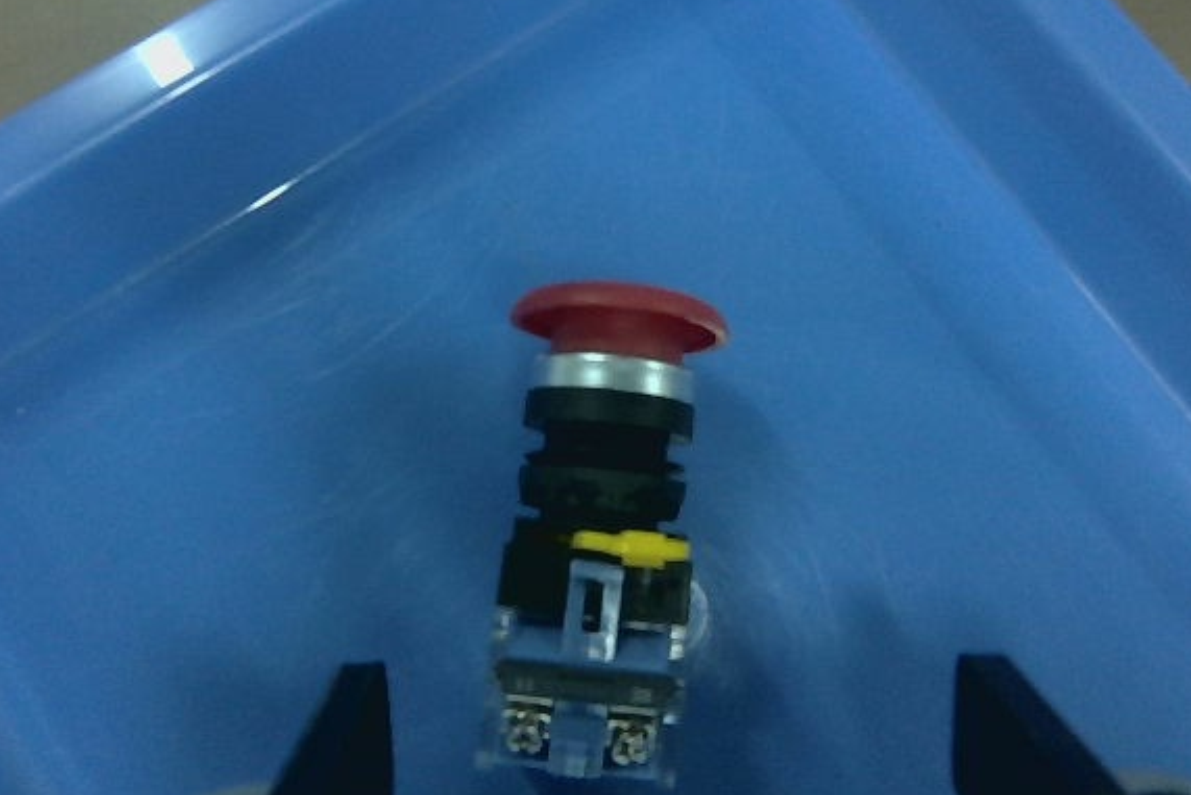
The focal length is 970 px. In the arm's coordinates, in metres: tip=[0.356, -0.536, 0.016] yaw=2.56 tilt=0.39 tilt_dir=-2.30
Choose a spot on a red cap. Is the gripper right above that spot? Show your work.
Red cap: pixel (618, 318)
Going straight down, the gripper lands at: (664, 684)
Offset right in the picture: about -0.007 m
Offset up in the picture: about 0.058 m
Picture right, in the arm's axes = (cos(yaw), sin(yaw)) = (cos(2.56), sin(2.56)) = (-0.836, 0.549)
Picture up, in the arm's axes = (-sin(yaw), cos(yaw)) = (-0.549, -0.836)
Move = offset right * picture right + offset up * picture up = -0.007 * (-0.836, 0.549) + 0.058 * (-0.549, -0.836) = (-0.026, -0.052) m
Target = tip + move = (0.356, -0.536) + (-0.026, -0.052) = (0.330, -0.588) m
Length of the move = sqrt((-0.026)^2 + (-0.052)^2) = 0.058 m
Lined up (within 0.02 m)? 0.058 >= 0.02, so no
